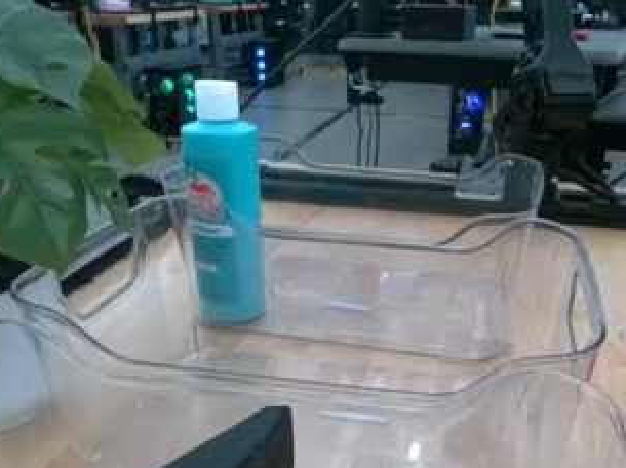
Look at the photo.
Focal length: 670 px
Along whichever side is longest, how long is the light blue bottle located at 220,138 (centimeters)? Around 16.5 cm
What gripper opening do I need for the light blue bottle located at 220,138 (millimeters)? Around 46 mm
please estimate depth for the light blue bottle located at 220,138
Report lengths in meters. Around 0.421 m
